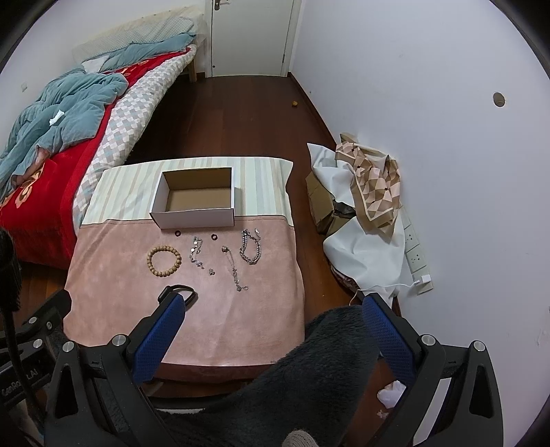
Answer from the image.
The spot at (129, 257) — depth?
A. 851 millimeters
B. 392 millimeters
B.
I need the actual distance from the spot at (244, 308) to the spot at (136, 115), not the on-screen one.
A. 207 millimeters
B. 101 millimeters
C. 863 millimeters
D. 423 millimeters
C.
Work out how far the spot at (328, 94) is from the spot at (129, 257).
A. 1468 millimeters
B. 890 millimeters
A.
